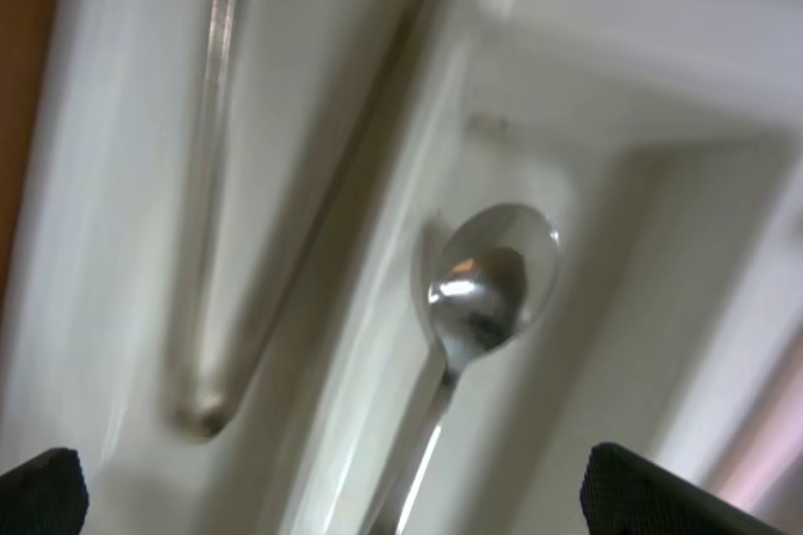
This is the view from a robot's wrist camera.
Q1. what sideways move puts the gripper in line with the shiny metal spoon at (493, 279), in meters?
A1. right by 0.061 m

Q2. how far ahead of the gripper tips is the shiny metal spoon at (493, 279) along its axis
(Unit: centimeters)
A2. 11.4 cm

